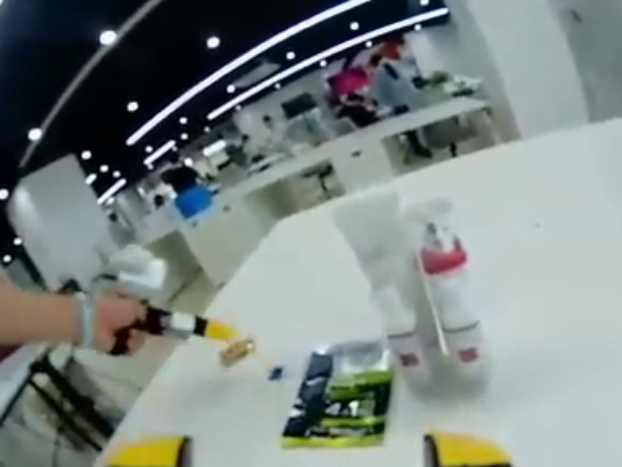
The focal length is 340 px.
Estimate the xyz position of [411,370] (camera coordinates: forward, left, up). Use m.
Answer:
(0.284, -0.093, -0.123)

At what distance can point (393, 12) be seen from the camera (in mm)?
4785

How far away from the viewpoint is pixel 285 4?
367.0 centimetres

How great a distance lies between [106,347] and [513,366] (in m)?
0.471

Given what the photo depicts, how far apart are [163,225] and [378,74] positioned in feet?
10.405

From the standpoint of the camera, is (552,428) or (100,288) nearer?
(552,428)

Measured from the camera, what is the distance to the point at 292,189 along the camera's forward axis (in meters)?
3.525

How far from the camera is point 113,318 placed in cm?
36.5

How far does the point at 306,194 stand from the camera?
12.541 ft

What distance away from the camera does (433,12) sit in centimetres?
458.5

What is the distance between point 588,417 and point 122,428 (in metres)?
0.650

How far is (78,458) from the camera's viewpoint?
1259 mm

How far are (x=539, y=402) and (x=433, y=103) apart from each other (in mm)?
3838

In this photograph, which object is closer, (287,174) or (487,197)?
(487,197)

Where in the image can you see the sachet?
(236,349)

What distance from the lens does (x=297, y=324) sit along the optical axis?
0.531 metres

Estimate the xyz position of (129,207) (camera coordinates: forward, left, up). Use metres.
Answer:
(4.825, 2.829, 0.497)

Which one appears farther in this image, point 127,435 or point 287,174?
point 287,174
